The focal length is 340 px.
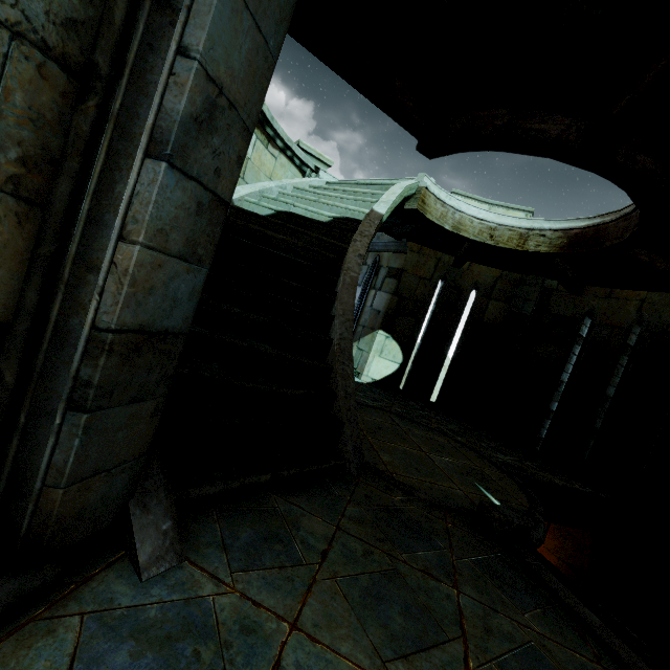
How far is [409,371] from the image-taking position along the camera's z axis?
979cm

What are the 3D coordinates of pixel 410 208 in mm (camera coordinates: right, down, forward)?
(1403, -2331, 6191)

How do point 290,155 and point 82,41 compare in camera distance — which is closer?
point 82,41

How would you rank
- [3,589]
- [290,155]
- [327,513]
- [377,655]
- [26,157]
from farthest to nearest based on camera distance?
[290,155] → [327,513] → [377,655] → [3,589] → [26,157]

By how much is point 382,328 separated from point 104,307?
850 cm

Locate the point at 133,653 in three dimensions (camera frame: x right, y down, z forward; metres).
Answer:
(-0.81, 1.29, 1.35)

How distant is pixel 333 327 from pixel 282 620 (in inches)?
120

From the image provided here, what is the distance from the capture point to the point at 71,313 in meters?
1.32

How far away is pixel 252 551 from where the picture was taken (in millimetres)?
2088

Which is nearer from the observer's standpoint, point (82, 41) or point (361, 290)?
point (82, 41)

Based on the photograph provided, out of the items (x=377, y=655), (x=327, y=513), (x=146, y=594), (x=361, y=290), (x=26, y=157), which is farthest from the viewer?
(x=361, y=290)

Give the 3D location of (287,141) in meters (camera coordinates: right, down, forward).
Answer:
(-0.95, -3.87, 6.71)

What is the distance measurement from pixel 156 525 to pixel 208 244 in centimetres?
156

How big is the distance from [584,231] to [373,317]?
5419 mm

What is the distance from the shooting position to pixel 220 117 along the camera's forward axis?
1.49m

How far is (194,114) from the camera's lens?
1.36m

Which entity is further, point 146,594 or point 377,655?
point 377,655

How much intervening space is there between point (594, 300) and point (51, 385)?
9.57 m

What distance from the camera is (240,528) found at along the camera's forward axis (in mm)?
2244

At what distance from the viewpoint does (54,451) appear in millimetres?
1387

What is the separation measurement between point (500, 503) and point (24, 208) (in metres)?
5.14

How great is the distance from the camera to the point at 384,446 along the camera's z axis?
15.8ft

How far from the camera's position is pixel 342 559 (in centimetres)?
229
